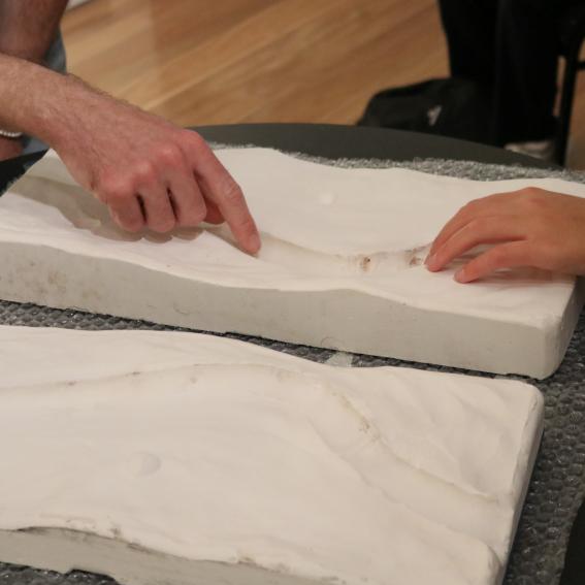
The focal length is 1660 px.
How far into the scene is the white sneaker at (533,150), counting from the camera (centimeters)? In camera coordinates, the white sneaker at (533,150) has a depth of 436.6 centimeters.
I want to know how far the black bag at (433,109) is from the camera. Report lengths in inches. Relative to the camera, the black bag at (433,109) sits at a depth of 172.3 inches.
